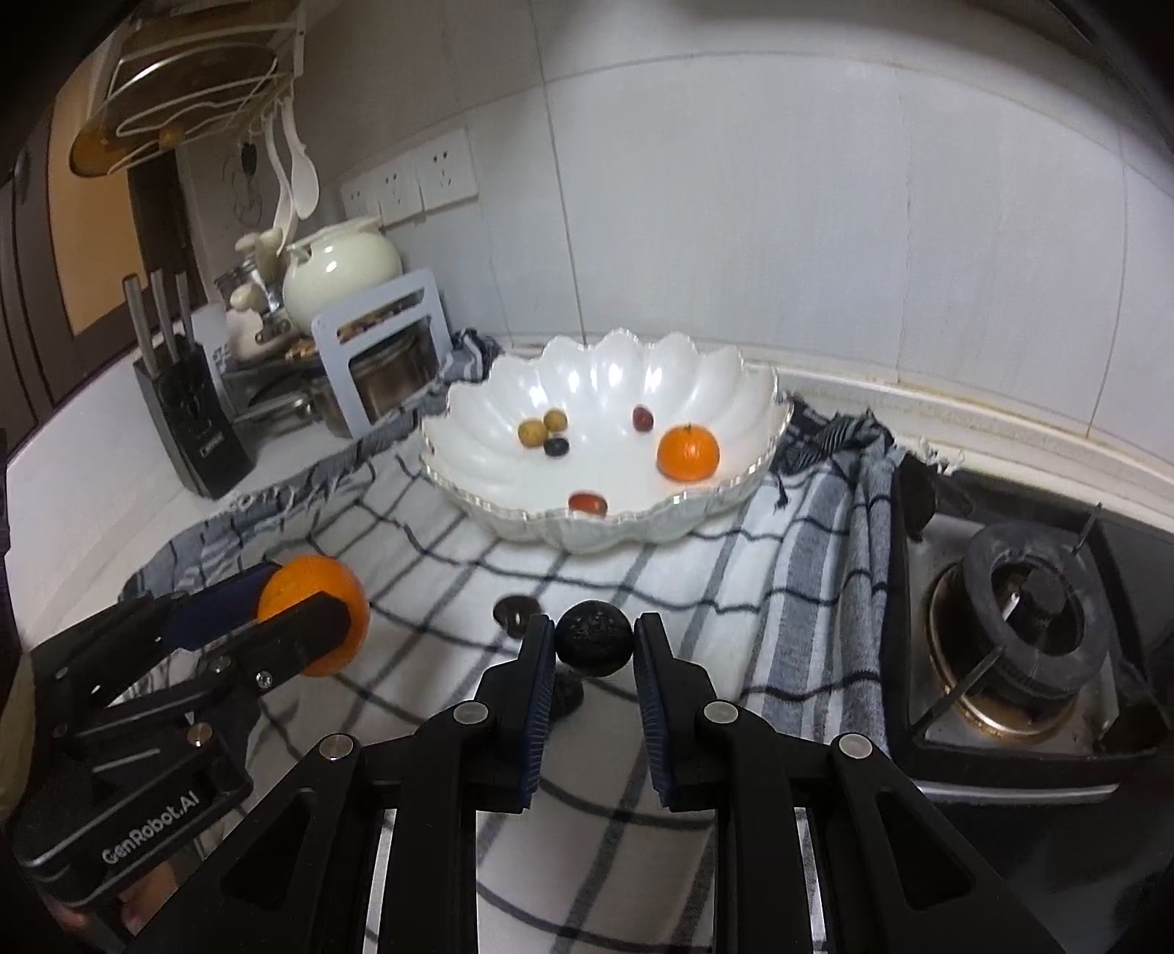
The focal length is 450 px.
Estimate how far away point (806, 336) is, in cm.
37.3
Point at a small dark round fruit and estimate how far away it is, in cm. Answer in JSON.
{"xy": [593, 634], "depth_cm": 11.2}
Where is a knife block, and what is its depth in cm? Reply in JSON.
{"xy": [205, 452], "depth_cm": 42.9}
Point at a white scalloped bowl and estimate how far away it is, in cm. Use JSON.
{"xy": [511, 488], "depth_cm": 35.5}
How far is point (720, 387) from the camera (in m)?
0.387
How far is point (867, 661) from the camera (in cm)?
16.5
